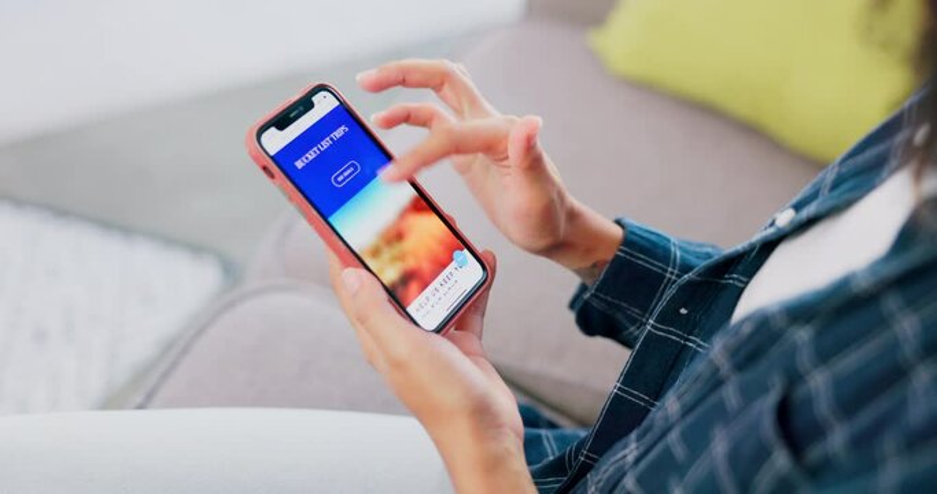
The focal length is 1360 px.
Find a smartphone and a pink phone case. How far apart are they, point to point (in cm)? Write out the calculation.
Smartphone: pixel (368, 207), depth ≈ 69.0 cm
Pink phone case: pixel (320, 221), depth ≈ 67.0 cm
Difference in the image plane ≈ 2.3 cm
Depth difference = 69.0 - 67.0 = 2.0 cm
Straight-line distance = √(difference in the image plane² + depth difference²) = √(2.3² + 2.0²) = 3.0 cm
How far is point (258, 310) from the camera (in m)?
0.814
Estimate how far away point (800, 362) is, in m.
0.529
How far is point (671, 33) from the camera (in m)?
0.940
